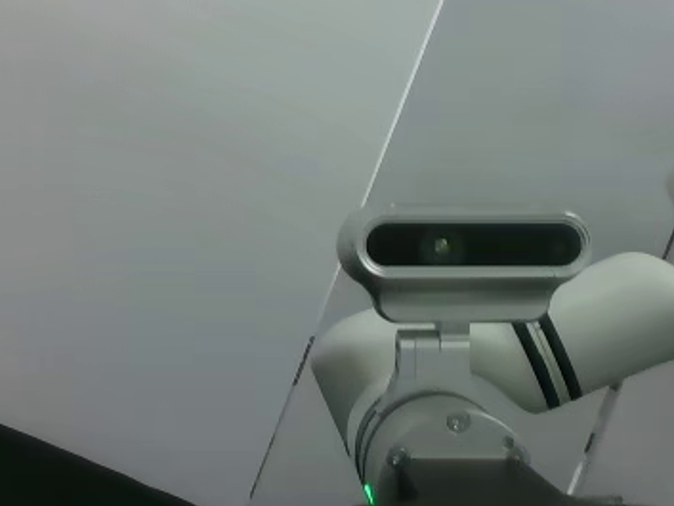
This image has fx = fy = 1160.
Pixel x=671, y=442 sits 1.353 metres from the camera.
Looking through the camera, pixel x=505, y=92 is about 1.069 metres away.
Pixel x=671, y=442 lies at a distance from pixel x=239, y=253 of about 0.684 metres.
